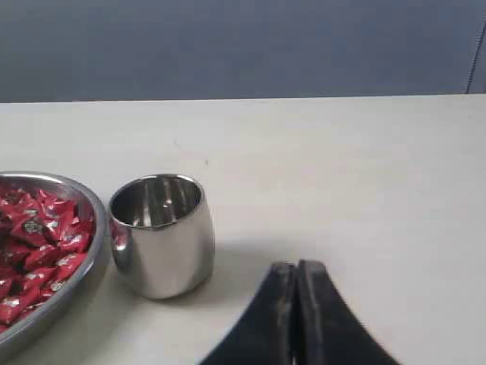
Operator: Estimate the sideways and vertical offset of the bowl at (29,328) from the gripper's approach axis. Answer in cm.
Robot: 16.4 to the left; 12.0 down
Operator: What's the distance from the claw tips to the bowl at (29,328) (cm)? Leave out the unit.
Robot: 24.6
